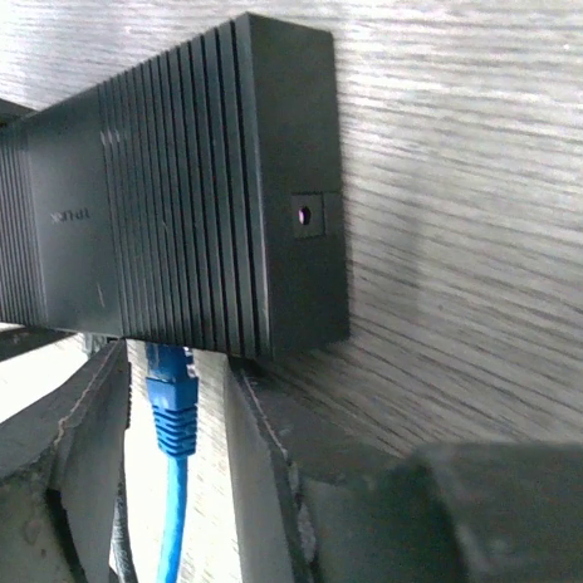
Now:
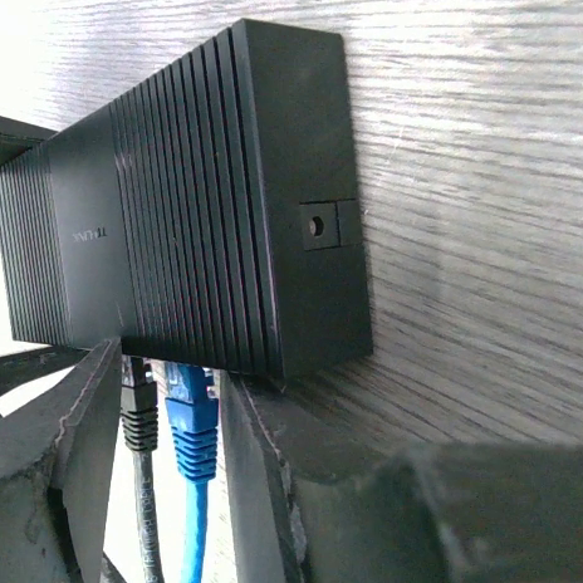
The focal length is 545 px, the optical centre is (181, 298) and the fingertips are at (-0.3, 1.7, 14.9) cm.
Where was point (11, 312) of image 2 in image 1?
out of view
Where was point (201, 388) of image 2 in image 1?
[181, 367]
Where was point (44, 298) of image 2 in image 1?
[16, 277]
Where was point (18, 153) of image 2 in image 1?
out of view
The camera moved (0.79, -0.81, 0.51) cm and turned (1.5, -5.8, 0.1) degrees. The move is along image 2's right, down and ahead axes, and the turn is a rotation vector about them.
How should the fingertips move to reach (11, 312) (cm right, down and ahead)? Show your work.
In image 1: out of view, so can't triangulate
Depth ≈ 20.1 cm
Right of the camera = (x - centre x) * depth / focal length = (11 - 181) * 20.1 / 545 = -6.3 cm
Down from the camera = (y - centre y) * depth / focal length = (312 - 298) * 20.1 / 545 = 0.5 cm
From the fingertips = (right, down, depth) - fingertips = (-6.3, 0.5, 20.1) - (-0.3, 1.7, 14.9) = (-6.0, -1.2, 5.2) cm
Between the fingers? no
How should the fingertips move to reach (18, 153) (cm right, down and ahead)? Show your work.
In image 1: out of view, so can't triangulate
Depth ≈ 18.7 cm
Right of the camera = (x - centre x) * depth / focal length = (18 - 181) * 18.7 / 545 = -5.6 cm
Down from the camera = (y - centre y) * depth / focal length = (153 - 298) * 18.7 / 545 = -5.0 cm
From the fingertips = (right, down, depth) - fingertips = (-5.6, -5.0, 18.7) - (-0.3, 1.7, 14.9) = (-5.3, -6.7, 3.8) cm
Between the fingers? no
